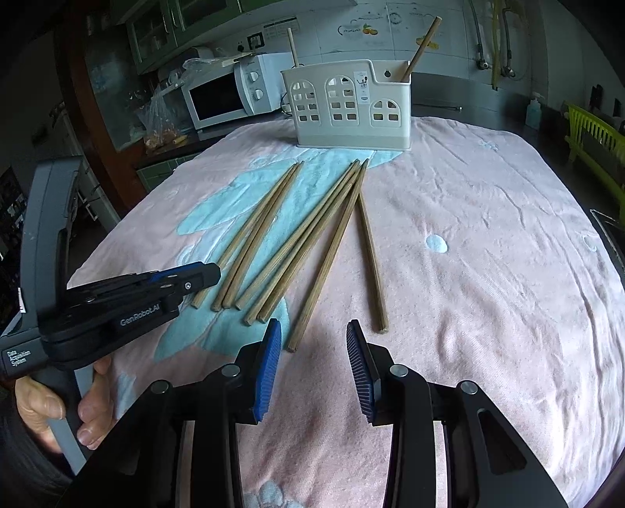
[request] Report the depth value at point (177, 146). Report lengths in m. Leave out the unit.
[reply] 0.805
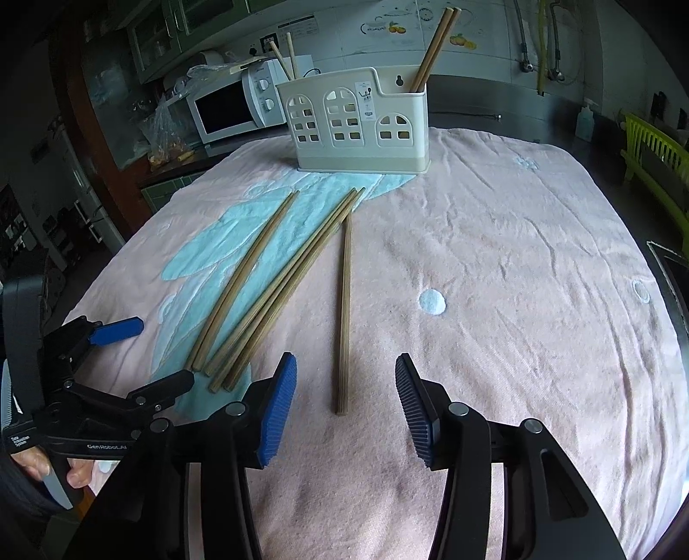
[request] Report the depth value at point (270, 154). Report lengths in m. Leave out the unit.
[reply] 0.471
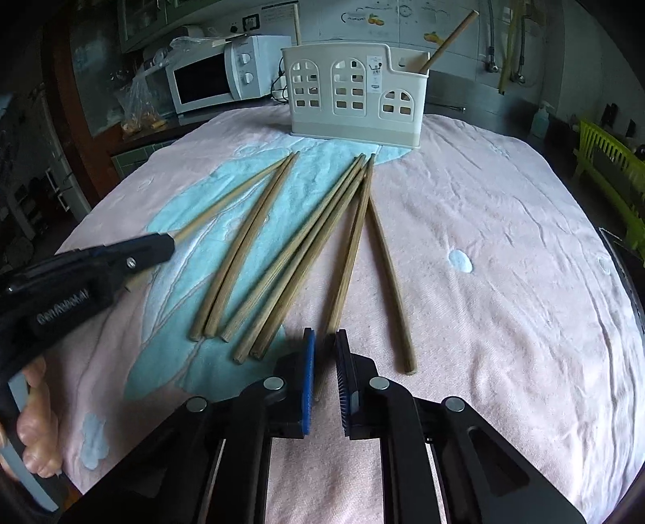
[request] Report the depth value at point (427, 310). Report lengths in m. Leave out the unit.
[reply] 0.137
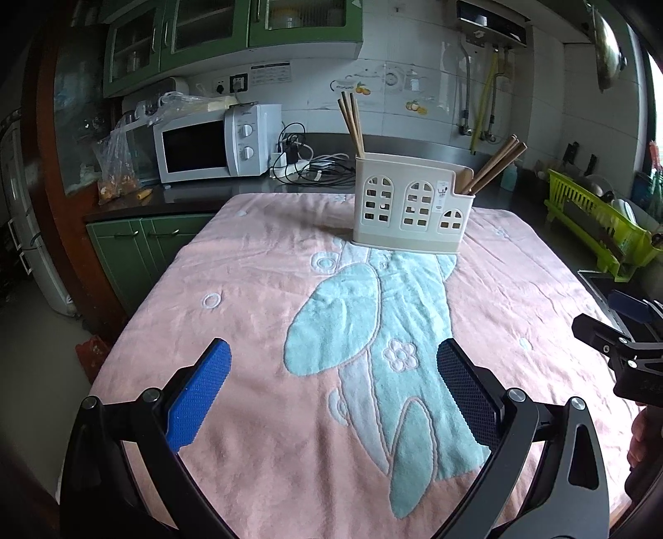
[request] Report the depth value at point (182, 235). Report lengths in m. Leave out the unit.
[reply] 0.704
